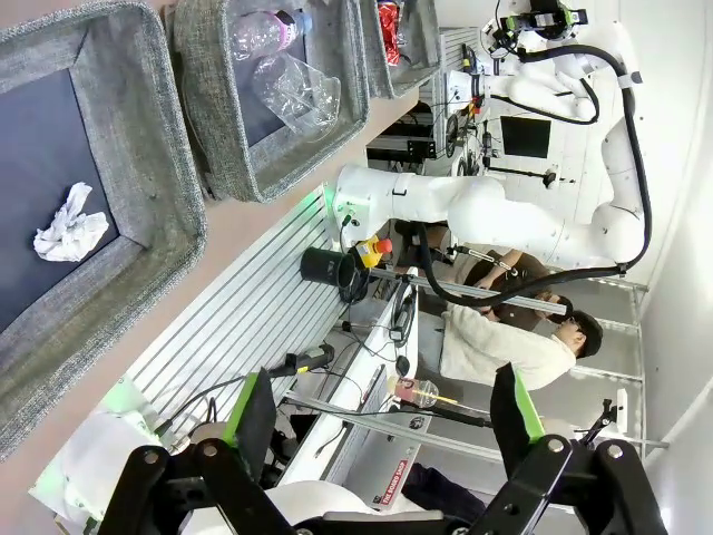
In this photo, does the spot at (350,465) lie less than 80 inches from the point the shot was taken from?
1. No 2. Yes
2
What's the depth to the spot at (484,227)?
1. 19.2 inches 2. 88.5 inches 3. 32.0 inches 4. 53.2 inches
3
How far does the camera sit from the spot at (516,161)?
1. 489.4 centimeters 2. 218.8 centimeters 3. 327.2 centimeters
3
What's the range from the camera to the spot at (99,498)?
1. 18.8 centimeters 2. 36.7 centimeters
2
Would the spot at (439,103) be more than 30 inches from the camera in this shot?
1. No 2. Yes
2
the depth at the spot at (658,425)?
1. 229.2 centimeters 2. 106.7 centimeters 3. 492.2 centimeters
1
